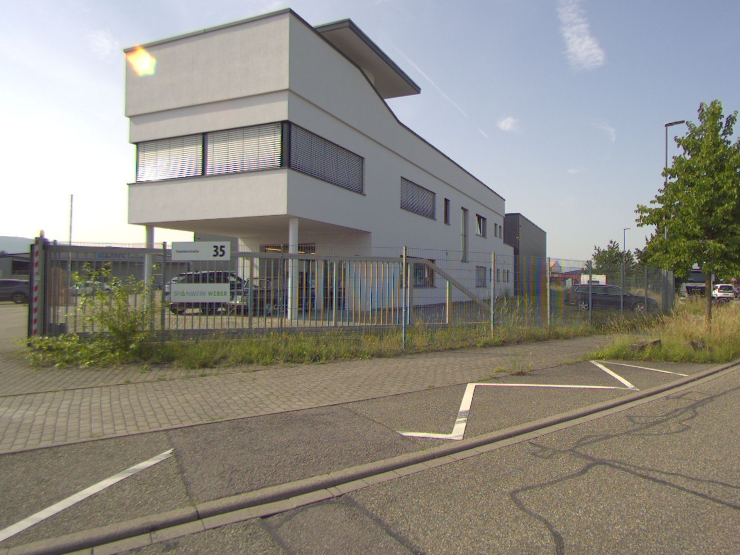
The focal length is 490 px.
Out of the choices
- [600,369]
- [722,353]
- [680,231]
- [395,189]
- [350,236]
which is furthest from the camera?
[395,189]

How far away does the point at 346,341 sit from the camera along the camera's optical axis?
10.1 metres

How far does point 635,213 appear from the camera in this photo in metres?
12.3

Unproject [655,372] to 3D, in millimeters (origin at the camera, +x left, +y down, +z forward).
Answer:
(-4699, 1504, 7727)

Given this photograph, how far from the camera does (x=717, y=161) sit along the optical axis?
429 inches

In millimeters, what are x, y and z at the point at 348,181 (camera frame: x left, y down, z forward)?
(852, -3867, 20855)

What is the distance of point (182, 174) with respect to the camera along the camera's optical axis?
18964mm

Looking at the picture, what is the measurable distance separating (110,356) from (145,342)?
87cm

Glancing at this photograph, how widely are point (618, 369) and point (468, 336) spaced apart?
383cm

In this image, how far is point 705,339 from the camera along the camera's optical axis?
9664 millimetres

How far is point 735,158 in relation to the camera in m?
10.5

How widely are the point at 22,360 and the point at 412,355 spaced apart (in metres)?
6.65

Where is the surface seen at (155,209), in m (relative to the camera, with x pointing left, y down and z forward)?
(8.02, -2.46, 19.46)

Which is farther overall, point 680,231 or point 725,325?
point 680,231

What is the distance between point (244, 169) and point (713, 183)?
46.1ft

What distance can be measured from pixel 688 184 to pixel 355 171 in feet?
43.4

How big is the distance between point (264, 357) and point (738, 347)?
33.2ft

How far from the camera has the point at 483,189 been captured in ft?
130

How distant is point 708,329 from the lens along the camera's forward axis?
1080cm

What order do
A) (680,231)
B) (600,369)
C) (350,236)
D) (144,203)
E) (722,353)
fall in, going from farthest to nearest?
(350,236) → (144,203) → (680,231) → (722,353) → (600,369)

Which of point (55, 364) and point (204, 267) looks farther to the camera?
point (204, 267)

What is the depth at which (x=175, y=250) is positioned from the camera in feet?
33.6

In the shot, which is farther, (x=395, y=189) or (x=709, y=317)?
(x=395, y=189)
